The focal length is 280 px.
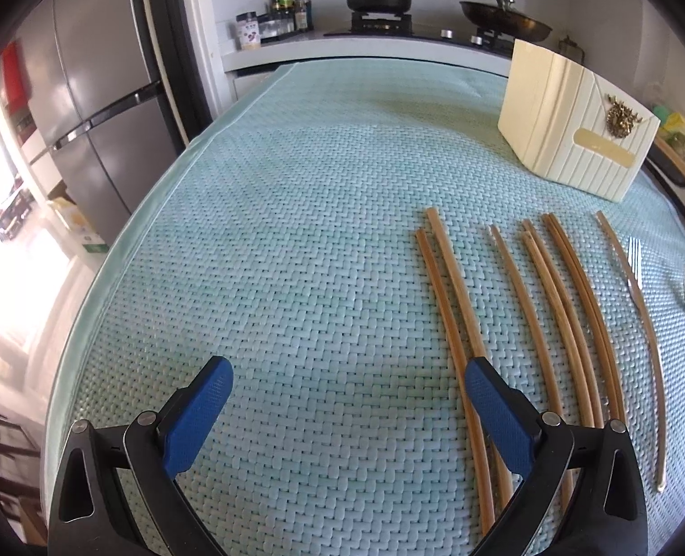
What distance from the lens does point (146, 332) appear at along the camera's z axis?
0.442 feet

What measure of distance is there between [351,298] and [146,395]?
0.414 feet

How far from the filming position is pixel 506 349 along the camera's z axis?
0.120 metres

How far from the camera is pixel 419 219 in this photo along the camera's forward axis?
17.6cm

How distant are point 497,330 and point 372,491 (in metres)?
0.099

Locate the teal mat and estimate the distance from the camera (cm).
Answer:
(303, 252), 16.4 cm

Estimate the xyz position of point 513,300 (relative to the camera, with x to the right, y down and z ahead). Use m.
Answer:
(0.097, 0.013, 0.136)

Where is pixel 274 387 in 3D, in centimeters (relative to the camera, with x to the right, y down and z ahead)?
(-3.1, 5.0, 11.8)

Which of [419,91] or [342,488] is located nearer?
[342,488]

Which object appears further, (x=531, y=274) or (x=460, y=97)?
(x=460, y=97)

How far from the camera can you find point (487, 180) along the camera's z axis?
0.203 m

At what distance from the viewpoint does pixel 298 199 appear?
19.3 centimetres

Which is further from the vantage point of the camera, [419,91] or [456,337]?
[419,91]

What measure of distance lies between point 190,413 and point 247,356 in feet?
0.183

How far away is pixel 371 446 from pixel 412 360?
1.74 inches

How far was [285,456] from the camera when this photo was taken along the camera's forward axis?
0.323 feet

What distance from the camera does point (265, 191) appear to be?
20.1 centimetres

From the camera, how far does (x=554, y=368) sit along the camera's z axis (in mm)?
110
